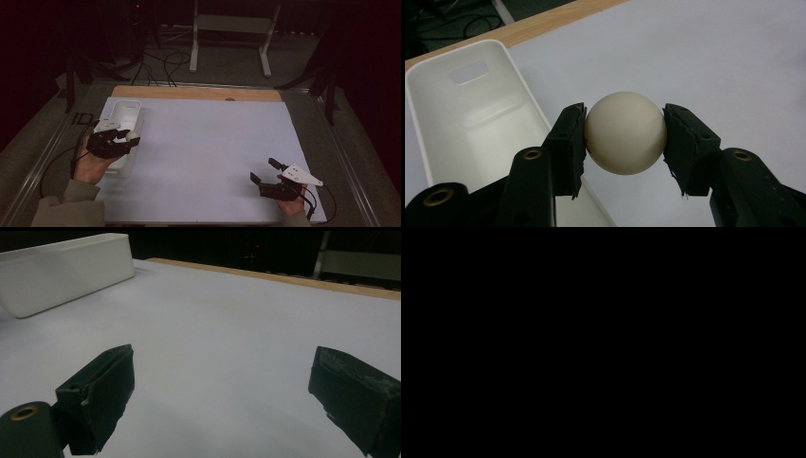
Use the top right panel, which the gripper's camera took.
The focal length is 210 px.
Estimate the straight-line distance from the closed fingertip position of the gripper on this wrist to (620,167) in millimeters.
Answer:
31

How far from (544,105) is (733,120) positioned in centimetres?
27.0

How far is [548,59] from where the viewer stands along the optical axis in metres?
0.35

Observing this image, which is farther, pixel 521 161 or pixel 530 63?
pixel 530 63

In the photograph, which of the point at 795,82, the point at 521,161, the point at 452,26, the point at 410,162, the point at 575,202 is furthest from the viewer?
the point at 452,26

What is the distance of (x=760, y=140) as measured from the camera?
271 millimetres

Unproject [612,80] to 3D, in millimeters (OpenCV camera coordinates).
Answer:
(11, -52, 324)

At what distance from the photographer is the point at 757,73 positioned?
33.6 cm

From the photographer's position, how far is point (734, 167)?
0.205 ft

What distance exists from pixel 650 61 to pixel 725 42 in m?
0.15

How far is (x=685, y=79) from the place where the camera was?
32.8 centimetres

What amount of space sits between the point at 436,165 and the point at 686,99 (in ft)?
0.99

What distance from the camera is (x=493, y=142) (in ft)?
0.87

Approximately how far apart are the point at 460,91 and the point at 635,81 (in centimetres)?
23.9

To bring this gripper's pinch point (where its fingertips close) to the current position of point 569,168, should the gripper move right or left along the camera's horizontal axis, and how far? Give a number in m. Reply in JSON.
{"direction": "left", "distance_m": 0.023}

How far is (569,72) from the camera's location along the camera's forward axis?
13.10 inches

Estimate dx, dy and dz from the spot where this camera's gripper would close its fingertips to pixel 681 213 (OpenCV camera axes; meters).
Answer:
(0.074, 0.102, 0.110)

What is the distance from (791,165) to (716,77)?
0.510ft

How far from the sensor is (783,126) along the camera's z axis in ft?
0.93

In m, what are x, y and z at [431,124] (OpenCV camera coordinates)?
(-0.177, 0.011, 0.206)

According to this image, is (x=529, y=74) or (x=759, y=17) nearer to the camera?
(x=529, y=74)

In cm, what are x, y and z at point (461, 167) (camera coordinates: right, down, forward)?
(-16.8, 6.3, 23.7)

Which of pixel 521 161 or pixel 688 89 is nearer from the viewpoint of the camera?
pixel 521 161

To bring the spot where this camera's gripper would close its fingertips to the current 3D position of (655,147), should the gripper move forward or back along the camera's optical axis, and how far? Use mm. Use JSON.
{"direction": "back", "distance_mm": 26}

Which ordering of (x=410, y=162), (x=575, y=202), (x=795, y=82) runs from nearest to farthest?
1. (x=575, y=202)
2. (x=410, y=162)
3. (x=795, y=82)

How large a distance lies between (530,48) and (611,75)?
15.5cm

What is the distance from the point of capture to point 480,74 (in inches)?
12.99
